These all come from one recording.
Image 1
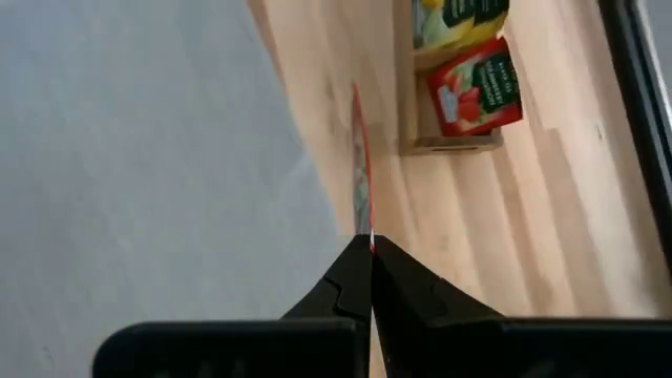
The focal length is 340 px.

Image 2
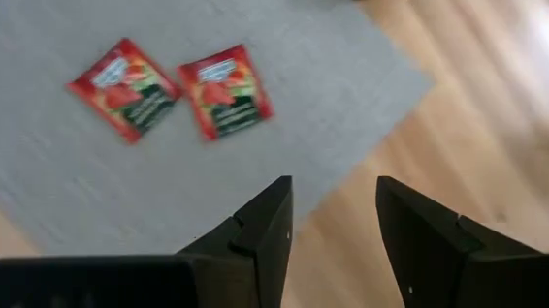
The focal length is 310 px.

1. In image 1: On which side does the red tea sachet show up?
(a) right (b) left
a
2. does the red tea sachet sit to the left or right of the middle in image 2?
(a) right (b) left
b
